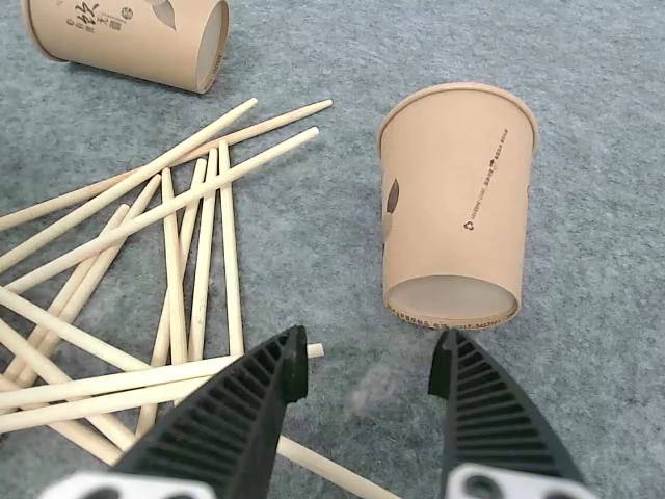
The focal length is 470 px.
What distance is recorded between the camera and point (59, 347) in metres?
0.183

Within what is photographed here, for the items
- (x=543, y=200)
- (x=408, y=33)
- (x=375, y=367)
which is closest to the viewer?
(x=375, y=367)

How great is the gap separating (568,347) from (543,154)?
115 millimetres

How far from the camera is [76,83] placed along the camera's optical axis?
0.855 feet

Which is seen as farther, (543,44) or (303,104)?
(543,44)

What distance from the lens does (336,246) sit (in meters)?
0.219

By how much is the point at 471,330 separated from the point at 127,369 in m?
0.139

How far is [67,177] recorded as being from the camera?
228 mm

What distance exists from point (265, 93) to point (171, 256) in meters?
0.118

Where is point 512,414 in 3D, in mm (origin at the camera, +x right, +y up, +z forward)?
(35, -33, 95)

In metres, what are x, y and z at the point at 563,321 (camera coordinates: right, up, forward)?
(0.100, -0.032, 0.211)

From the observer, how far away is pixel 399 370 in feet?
0.627

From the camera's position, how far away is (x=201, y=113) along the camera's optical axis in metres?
0.257

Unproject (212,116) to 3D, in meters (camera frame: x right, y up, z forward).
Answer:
(-0.071, 0.073, 0.257)

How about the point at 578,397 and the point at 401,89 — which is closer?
the point at 578,397

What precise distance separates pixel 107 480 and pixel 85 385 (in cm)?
11.3

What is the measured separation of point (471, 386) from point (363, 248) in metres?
0.119

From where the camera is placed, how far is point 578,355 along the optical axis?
0.203m

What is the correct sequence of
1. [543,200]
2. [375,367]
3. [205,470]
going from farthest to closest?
1. [543,200]
2. [375,367]
3. [205,470]

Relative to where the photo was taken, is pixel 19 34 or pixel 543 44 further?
pixel 543 44

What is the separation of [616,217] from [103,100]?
0.281 metres

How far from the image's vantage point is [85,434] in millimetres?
166

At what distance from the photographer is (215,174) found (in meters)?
0.233
